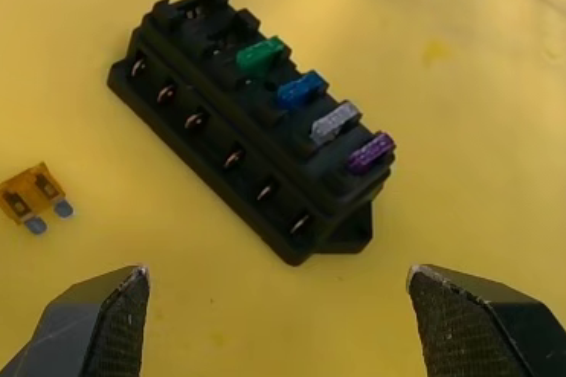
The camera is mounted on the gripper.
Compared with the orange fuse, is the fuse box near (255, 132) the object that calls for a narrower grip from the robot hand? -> no
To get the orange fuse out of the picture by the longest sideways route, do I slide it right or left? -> right
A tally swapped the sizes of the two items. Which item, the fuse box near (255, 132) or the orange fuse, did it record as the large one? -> the orange fuse
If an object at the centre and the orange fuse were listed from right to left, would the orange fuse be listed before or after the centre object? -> after
